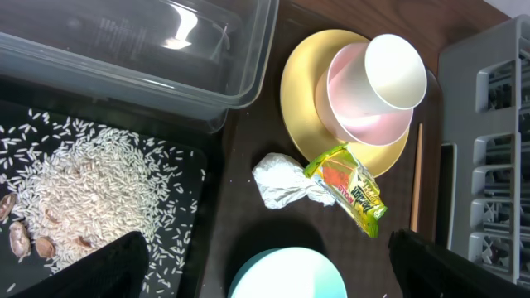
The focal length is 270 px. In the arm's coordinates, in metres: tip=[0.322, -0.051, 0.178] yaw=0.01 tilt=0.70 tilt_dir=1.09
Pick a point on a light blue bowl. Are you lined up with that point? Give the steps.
Light blue bowl: pixel (290, 272)
Where the gripper would land if lowered straight down: (196, 209)
Offset right in the picture ≈ 0.094 m
Offset up in the picture ≈ -0.064 m
Picture right, in the arm's axes = (cos(yaw), sin(yaw)) = (cos(0.01), sin(0.01)) = (1.000, 0.010)
Picture up, in the arm's axes = (-sin(yaw), cos(yaw)) = (-0.010, 1.000)
Move = offset right * picture right + offset up * picture up = 0.094 * (1.000, 0.010) + (-0.064) * (-0.010, 1.000) = (0.095, -0.063) m
New position = tip + move = (0.322, -0.051) + (0.095, -0.063) = (0.417, -0.114) m
Length of the move = sqrt(0.095^2 + (-0.063)^2) = 0.114 m
Lined up (within 0.02 m)? 0.114 >= 0.02, so no
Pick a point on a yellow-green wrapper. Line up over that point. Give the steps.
Yellow-green wrapper: pixel (337, 170)
Where the gripper would land if lowered straight down: (196, 209)
Offset right in the picture ≈ 0.135 m
Offset up in the picture ≈ 0.040 m
Picture right, in the arm's axes = (cos(yaw), sin(yaw)) = (cos(0.01), sin(0.01)) = (1.000, 0.010)
Picture up, in the arm's axes = (-sin(yaw), cos(yaw)) = (-0.010, 1.000)
Move = offset right * picture right + offset up * picture up = 0.135 * (1.000, 0.010) + 0.040 * (-0.010, 1.000) = (0.135, 0.041) m
New position = tip + move = (0.322, -0.051) + (0.135, 0.041) = (0.457, -0.010) m
Length of the move = sqrt(0.135^2 + 0.041^2) = 0.141 m
Lined up to begin with (within 0.02 m)? 0.141 >= 0.02, so no
